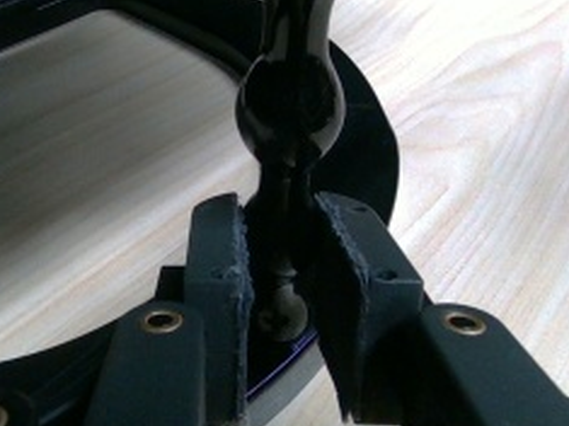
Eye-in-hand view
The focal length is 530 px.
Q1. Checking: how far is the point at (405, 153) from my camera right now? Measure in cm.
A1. Maybe 20.1 centimeters.

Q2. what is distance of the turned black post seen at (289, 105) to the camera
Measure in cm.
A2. The camera is 8.2 centimeters from the turned black post seen at (289, 105).

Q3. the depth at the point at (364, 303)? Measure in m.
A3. Roughly 0.076 meters from the viewpoint.

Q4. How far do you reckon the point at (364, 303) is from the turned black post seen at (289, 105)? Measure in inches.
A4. Looks like 1.3 inches.

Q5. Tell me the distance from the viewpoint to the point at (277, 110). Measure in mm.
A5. I'd say 82 millimeters.

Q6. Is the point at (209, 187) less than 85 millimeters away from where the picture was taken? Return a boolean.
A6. false

